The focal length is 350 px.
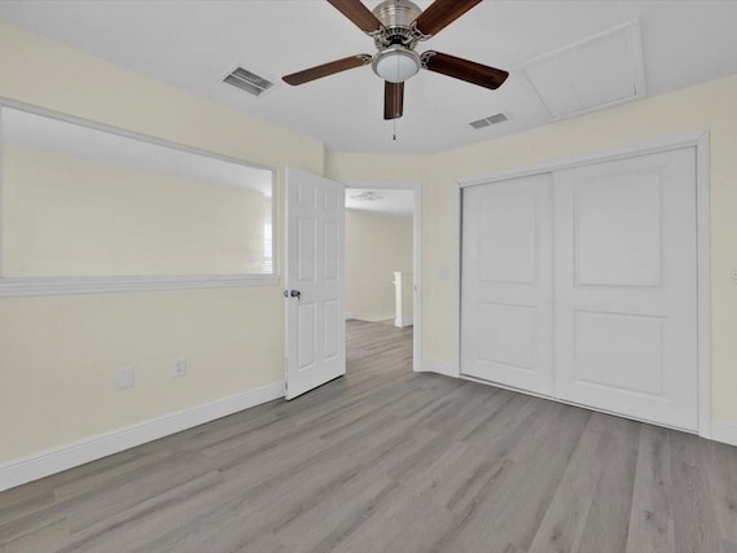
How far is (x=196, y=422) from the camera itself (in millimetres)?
2627

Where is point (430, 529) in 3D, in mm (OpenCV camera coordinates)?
(278, 1112, 1527)

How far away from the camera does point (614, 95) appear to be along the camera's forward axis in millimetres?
2383

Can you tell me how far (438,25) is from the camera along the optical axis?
1.45m

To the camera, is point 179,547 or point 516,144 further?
point 516,144

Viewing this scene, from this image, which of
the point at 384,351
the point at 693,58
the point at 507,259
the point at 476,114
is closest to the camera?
the point at 693,58

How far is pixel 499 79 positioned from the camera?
1.73 m

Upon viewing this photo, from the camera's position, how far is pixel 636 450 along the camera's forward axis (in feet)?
6.96

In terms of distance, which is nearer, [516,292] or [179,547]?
[179,547]

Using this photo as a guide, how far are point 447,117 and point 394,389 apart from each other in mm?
2442

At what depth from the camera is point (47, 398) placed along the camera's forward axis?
2044 mm

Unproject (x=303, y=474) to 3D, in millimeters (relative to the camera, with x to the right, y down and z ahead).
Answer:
(-354, 1103, 1959)

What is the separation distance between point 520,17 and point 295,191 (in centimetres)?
204

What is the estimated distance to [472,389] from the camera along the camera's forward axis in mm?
3274

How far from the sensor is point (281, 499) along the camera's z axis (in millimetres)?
1758

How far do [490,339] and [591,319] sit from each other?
3.07 feet

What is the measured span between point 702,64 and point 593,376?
2222mm

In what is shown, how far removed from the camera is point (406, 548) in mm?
1424

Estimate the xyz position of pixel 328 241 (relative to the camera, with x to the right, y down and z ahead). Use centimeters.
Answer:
(-39, -34, 346)

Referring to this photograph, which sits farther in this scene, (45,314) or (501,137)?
(501,137)

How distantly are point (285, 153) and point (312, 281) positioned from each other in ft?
3.90

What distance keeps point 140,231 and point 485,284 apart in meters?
2.98

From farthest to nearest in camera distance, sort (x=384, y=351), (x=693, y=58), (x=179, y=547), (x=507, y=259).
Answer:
1. (x=384, y=351)
2. (x=507, y=259)
3. (x=693, y=58)
4. (x=179, y=547)
